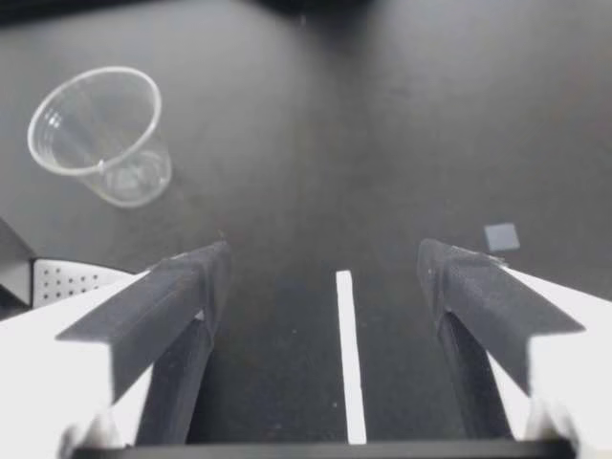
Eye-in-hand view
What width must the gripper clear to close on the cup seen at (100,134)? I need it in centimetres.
9.4 cm
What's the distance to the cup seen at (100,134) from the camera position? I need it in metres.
0.465 m
